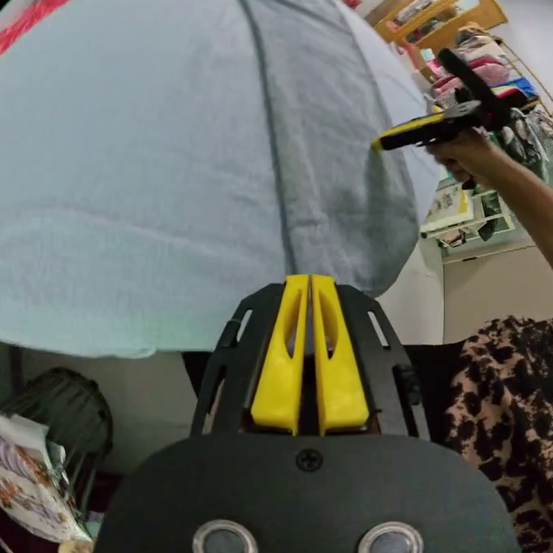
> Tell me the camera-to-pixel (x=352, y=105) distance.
Depth: 341 mm.
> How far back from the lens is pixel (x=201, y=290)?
It's roughly 209 mm from the lens.
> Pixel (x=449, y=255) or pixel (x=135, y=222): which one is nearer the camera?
Pixel (x=135, y=222).
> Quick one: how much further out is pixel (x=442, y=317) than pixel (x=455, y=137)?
Estimated 1620 mm.
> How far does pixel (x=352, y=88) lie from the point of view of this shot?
Maybe 351 mm.
